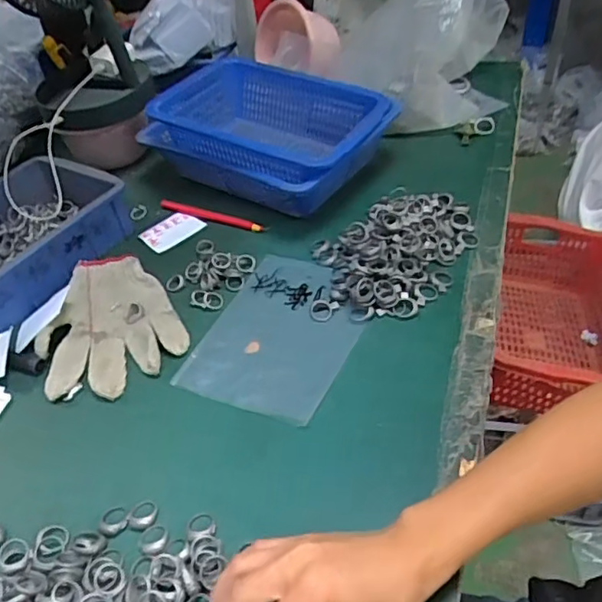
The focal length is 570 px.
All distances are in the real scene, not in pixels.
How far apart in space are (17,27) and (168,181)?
0.584 meters

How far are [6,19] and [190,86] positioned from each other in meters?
0.592

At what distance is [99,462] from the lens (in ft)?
1.622

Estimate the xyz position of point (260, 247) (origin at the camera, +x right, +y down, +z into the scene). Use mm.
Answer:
(-48, -63, 679)

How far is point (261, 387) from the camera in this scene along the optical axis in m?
0.532

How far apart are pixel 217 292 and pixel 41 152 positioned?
0.355 metres

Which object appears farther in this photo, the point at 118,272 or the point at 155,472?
the point at 118,272

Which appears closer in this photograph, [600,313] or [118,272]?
[118,272]

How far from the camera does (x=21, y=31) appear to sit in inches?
44.56

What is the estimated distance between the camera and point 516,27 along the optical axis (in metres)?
2.188

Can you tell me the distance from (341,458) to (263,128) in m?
0.545

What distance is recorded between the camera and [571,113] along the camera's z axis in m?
2.278

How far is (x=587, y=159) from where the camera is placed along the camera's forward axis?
1.411m

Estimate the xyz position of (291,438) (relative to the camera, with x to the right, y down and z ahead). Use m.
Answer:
(-0.008, 0.117, 0.486)

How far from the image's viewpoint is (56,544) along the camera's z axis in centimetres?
43.4

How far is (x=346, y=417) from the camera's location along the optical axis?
19.33 inches

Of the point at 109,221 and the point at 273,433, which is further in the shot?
the point at 109,221

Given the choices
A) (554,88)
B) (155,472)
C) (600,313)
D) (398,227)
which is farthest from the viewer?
(554,88)

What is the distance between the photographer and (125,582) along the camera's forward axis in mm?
406

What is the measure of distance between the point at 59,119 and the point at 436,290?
1.848ft

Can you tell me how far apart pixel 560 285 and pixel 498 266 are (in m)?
0.785

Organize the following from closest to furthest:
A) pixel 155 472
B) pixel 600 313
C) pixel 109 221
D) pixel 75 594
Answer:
1. pixel 75 594
2. pixel 155 472
3. pixel 109 221
4. pixel 600 313

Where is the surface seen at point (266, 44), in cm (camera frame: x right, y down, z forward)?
(-6.3, -46.1, 102.3)
